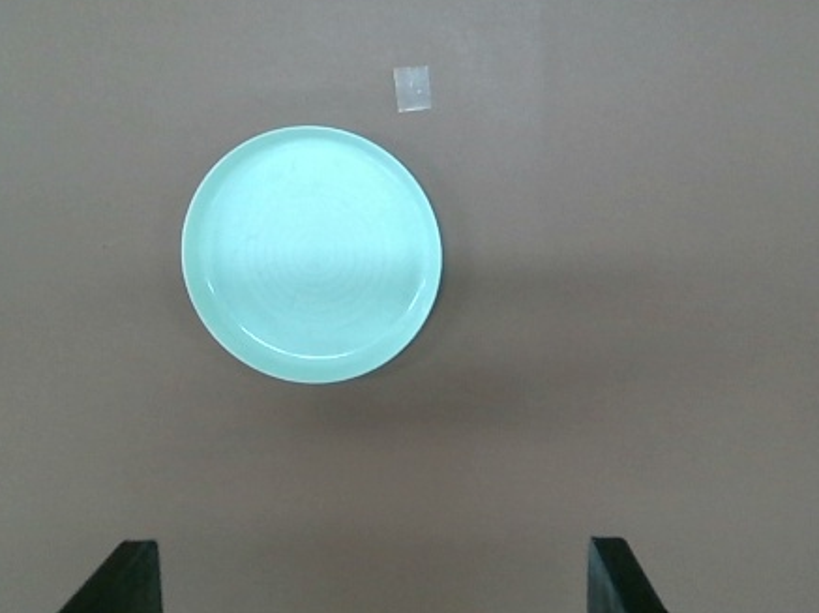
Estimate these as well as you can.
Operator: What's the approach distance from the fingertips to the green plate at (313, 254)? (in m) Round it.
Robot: 0.37 metres
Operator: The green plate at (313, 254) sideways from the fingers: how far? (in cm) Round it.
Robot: 7 centimetres to the left
